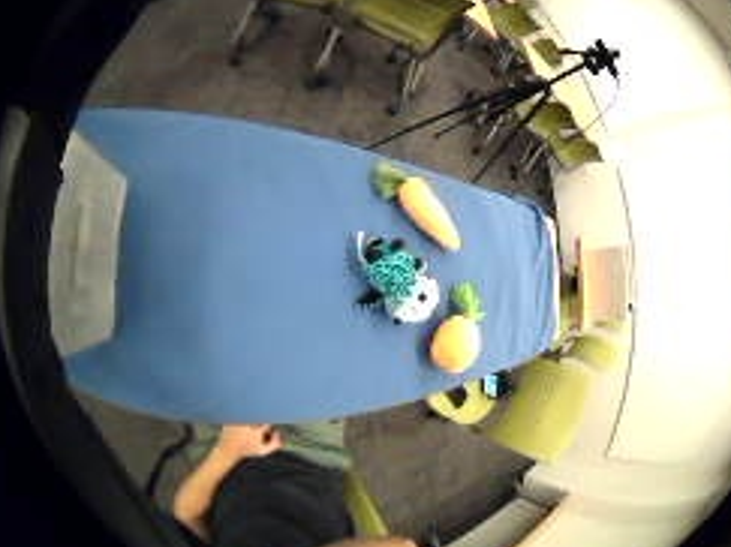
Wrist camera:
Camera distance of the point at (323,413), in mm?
326
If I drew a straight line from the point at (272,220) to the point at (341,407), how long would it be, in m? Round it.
0.31
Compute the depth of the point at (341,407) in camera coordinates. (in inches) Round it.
13
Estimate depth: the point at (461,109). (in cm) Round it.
75
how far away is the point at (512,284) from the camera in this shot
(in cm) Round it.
54
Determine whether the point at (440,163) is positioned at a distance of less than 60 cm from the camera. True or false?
false
